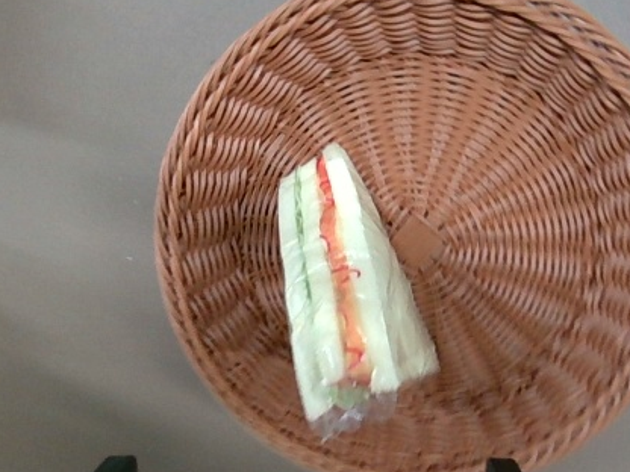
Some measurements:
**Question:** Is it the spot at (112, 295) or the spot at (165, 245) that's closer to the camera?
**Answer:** spot at (165, 245)

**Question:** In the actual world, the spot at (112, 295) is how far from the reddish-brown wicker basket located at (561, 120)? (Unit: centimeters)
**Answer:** 31.3

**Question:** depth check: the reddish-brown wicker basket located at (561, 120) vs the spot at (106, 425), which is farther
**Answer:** spot at (106, 425)

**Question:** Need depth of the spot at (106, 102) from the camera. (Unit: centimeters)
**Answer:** 39.1

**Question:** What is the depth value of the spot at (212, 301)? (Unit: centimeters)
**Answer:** 36.7

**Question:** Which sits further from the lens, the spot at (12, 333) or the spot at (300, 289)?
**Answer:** spot at (12, 333)

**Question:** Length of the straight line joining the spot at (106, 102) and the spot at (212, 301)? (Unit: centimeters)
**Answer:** 14.6

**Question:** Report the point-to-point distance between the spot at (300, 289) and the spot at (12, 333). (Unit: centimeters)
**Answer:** 25.3

